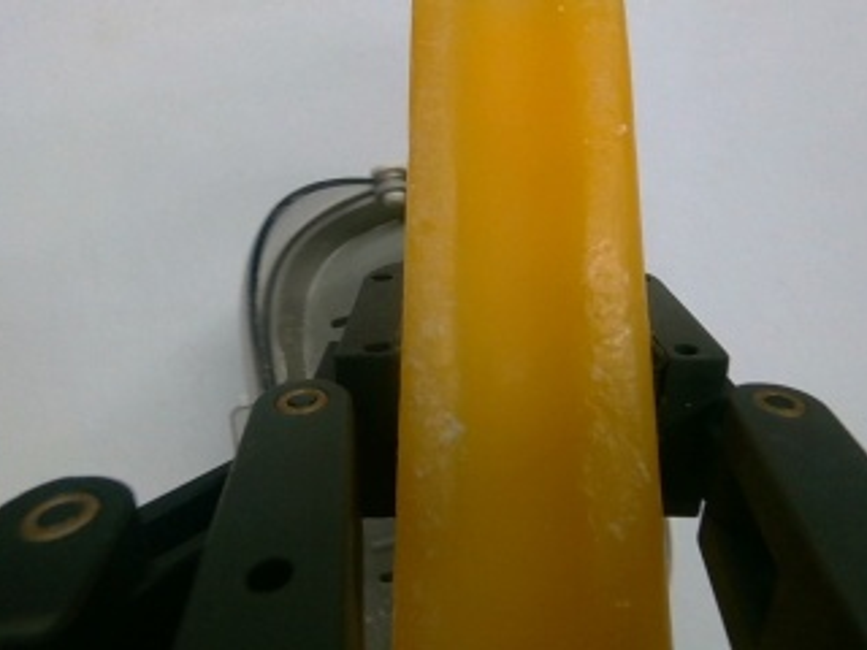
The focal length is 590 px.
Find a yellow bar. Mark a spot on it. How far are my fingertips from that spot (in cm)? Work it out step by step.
Where the fingertips would meet: at (494, 299), depth ≈ 10.8 cm
Yellow bar: at (529, 518), depth ≈ 7.0 cm
Ahead = object depth - fingertip depth = 7.0 - 10.8 = -3.8 cm
Right of the fingertips ≈ 0.3 cm
Down from the fingertips ≈ 2.8 cm
Straight-line distance = sqrt(ahead^2 + right^2 + down^2) = sqrt((-3.8)^2 + 0.3^2 + 2.8^2) = 4.7 cm
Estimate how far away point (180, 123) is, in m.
0.189
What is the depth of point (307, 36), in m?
0.204
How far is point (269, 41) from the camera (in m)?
0.201
